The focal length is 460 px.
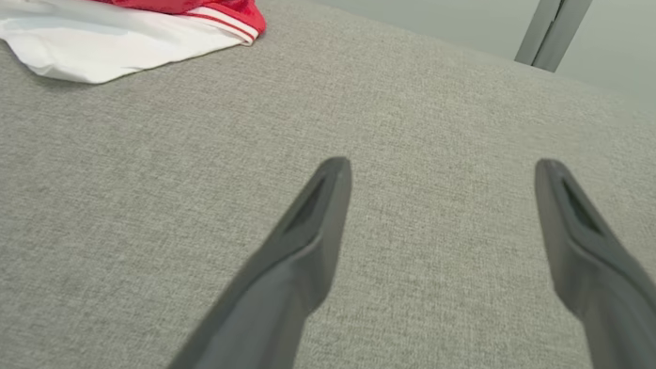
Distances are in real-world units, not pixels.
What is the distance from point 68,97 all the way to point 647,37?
75.7 centimetres

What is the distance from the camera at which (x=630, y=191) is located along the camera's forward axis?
0.900 ft

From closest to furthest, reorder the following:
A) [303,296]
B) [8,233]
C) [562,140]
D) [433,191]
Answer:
[303,296], [8,233], [433,191], [562,140]

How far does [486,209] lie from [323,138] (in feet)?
0.34

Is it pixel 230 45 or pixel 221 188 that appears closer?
pixel 221 188

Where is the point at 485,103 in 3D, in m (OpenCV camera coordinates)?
(0.119, -0.062, 0.330)

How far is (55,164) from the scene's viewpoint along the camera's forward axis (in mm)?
237

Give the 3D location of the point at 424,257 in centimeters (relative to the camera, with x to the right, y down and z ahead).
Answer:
(4.7, 3.5, 22.0)

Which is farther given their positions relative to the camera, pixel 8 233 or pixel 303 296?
pixel 8 233

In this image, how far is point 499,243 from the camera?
0.754 ft

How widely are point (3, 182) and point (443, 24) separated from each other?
617mm

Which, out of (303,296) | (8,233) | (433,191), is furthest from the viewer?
(433,191)

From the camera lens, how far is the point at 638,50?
644 mm

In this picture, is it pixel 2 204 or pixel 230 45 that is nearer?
pixel 2 204

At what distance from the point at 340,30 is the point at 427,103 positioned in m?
0.12

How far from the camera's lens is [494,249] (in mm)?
227

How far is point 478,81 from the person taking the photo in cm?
35.8

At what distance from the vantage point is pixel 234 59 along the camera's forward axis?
32.2 cm

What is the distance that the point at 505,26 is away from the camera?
67.1cm

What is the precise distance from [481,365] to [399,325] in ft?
0.12

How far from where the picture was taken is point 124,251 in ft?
0.69

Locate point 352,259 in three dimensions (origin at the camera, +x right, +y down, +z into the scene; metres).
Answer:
(0.012, 0.034, 0.216)

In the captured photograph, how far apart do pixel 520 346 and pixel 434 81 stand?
213 mm
